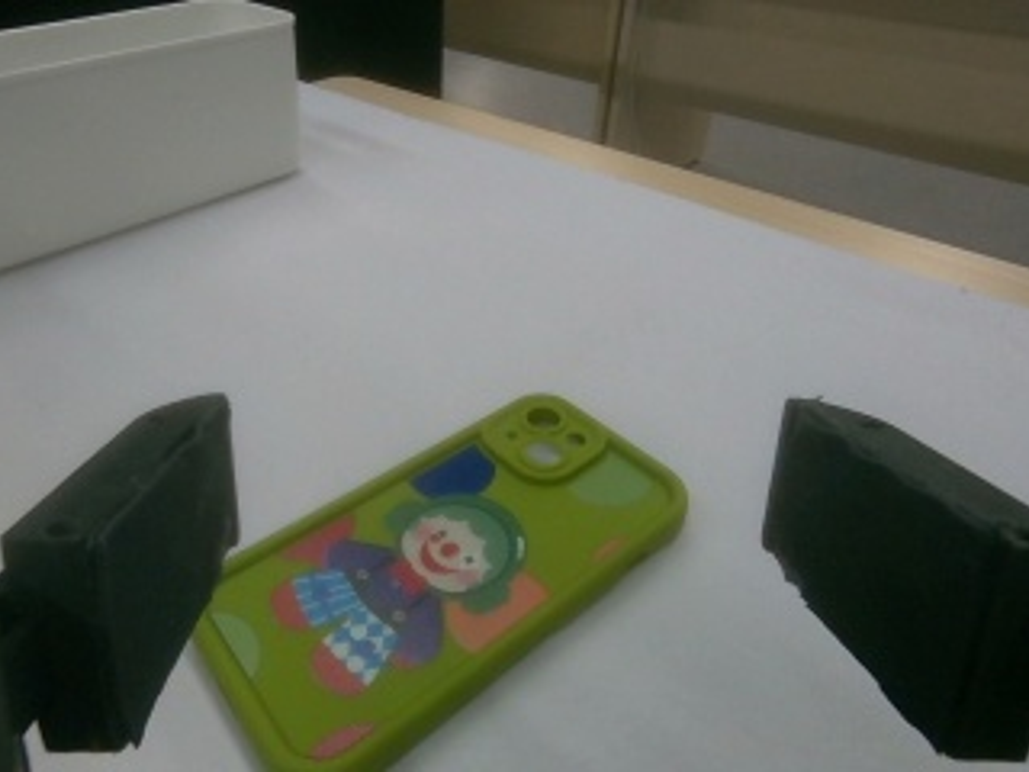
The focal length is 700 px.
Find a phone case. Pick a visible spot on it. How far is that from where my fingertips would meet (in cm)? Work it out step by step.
Where the fingertips would meet: pixel (491, 426), depth ≈ 11.2 cm
Phone case: pixel (374, 612), depth ≈ 19.9 cm
Forward = object depth - fingertip depth = 19.9 - 11.2 = 8.7 cm
Right of the fingertips ≈ -2.6 cm
Down from the fingertips ≈ 5.8 cm
Distance = √(forward² + right² + down²) = √(8.7² + (-2.6)² + 5.8²) = 10.8 cm
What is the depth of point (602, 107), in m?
1.843
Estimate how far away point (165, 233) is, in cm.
40.4
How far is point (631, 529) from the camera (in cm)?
22.1
